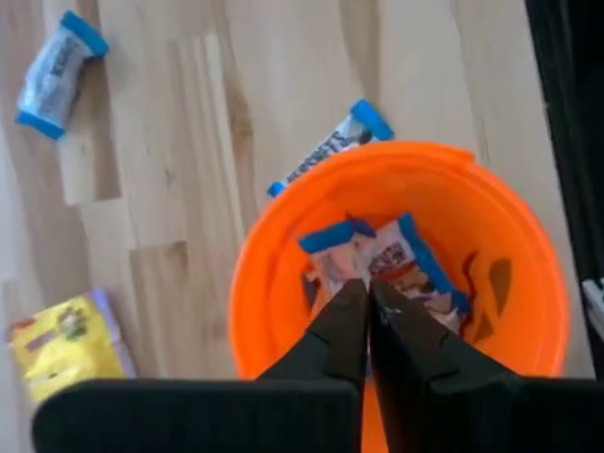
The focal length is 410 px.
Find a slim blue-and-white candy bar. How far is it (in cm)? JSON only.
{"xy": [76, 43], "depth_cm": 29.2}
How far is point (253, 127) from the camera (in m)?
0.303
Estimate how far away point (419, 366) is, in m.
0.063
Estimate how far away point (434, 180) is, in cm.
19.6
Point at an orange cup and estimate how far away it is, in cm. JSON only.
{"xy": [389, 178], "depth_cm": 19.9}
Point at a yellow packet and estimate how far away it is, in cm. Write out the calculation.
Pixel: (66, 341)
Edge pixels: (21, 369), (119, 331)
Span in the image = √((119 - 21)² + (369 - 331)²) = 105 px
Physical span ≈ 7.6 cm
Distance from the camera = focal length · physical span / span in the image = 410 · 7.6 / 105 = 29.7 cm
